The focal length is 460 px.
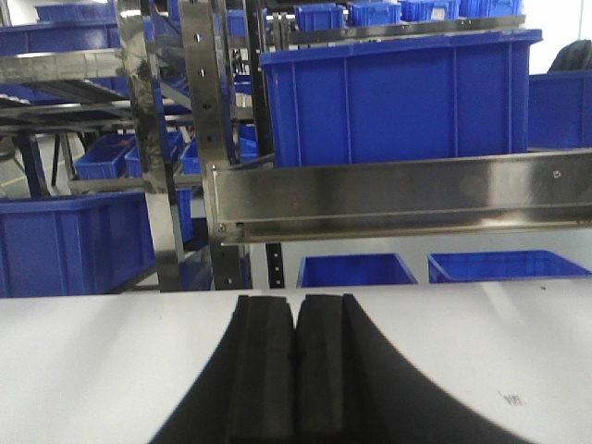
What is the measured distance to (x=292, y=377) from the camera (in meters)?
0.08

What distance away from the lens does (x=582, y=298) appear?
0.57 m

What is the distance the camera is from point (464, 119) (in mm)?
591

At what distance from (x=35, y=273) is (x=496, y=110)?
75.3 centimetres

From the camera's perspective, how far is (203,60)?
0.69 m

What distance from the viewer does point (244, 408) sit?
0.07m

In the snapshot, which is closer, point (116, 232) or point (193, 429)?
point (193, 429)

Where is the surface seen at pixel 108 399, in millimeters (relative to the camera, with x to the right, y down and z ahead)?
(-183, 190, 454)

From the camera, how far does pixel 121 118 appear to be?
1267 millimetres

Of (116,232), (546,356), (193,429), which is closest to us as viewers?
(193,429)

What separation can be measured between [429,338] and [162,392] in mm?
291

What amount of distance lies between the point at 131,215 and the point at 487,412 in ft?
2.36

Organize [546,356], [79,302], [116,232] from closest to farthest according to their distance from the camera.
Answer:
1. [546,356]
2. [79,302]
3. [116,232]

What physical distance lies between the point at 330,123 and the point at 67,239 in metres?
0.48

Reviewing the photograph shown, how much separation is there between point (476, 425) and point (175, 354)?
494 millimetres

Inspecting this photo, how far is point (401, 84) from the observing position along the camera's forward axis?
23.21 inches

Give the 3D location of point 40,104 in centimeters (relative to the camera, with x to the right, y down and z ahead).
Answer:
(-58.3, -23.6, 105.6)

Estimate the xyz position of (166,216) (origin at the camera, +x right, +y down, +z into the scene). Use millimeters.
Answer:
(-207, 16, 740)

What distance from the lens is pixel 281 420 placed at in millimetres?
72

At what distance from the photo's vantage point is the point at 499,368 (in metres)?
0.46

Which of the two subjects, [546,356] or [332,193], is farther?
[332,193]

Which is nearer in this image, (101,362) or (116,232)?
(101,362)

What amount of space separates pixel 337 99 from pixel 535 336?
365 mm
